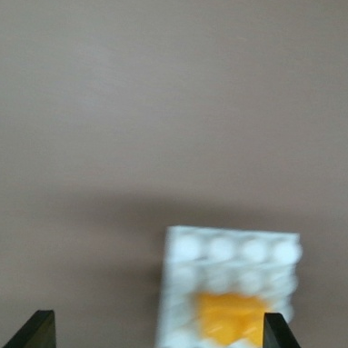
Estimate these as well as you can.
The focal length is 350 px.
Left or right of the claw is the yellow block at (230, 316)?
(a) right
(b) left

a

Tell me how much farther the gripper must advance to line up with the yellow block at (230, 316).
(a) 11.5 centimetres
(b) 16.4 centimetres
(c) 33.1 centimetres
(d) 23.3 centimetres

b

